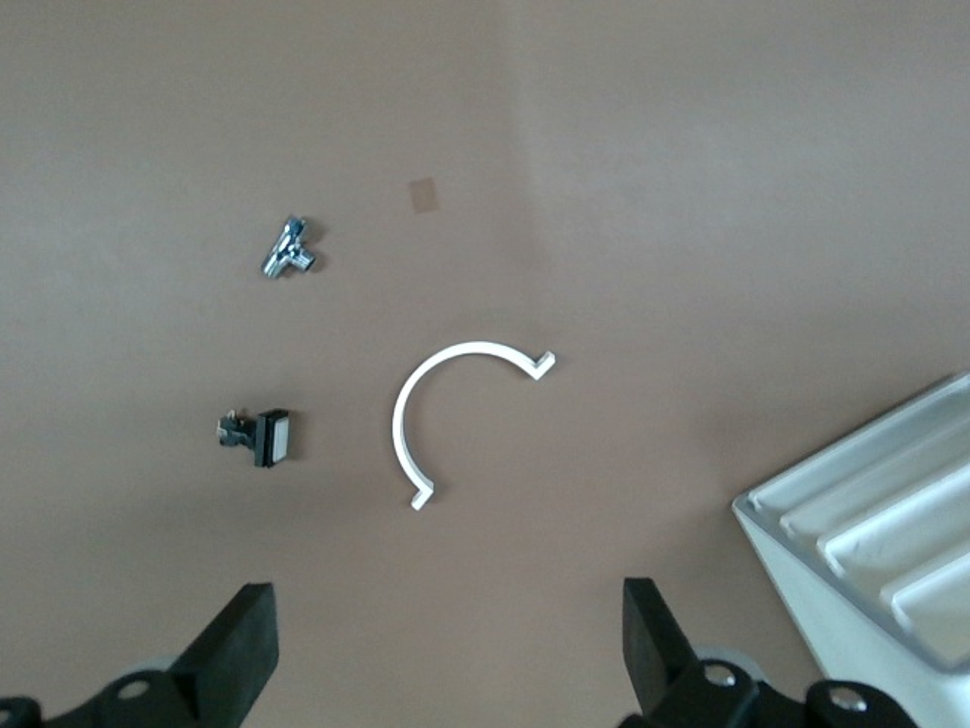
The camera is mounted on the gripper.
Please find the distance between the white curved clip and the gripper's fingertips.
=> Approximately 39.7 centimeters
